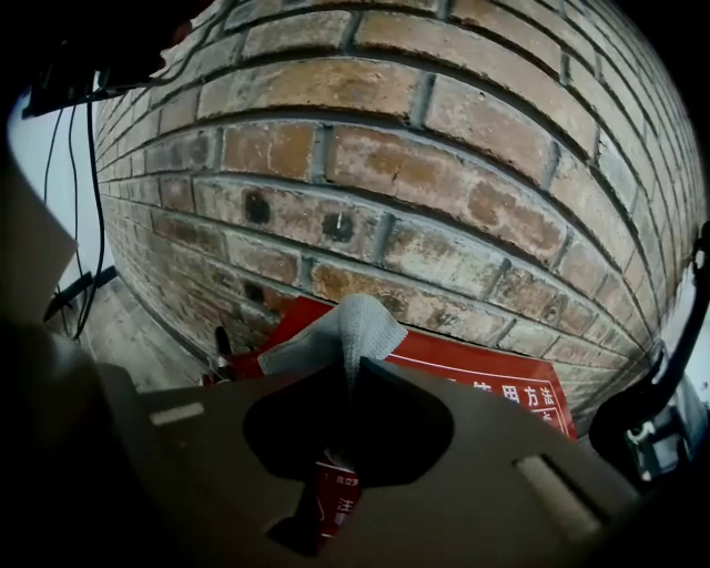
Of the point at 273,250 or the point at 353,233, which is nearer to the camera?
the point at 353,233

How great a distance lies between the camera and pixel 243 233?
0.546 ft

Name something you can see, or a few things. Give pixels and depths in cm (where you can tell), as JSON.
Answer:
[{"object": "red brick wall", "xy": [387, 168], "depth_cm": 11.2}, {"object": "grey woven cloth", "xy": [340, 331]}]

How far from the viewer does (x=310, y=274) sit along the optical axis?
0.575 ft

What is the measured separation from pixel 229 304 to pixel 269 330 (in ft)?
0.275

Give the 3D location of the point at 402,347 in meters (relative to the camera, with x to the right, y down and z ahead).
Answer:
(0.040, 0.059, 0.136)

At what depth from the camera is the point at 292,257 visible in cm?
16.9

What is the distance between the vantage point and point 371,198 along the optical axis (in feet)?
0.413

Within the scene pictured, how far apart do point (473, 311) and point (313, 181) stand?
7.94 inches

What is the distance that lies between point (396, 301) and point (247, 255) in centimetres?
18.0

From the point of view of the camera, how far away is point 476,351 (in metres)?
0.145

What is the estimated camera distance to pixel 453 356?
0.136 metres

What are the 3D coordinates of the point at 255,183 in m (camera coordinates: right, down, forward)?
(-0.097, -0.093, 0.135)

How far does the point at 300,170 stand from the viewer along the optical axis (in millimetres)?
124

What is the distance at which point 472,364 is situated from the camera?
131mm

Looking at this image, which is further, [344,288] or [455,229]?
[344,288]
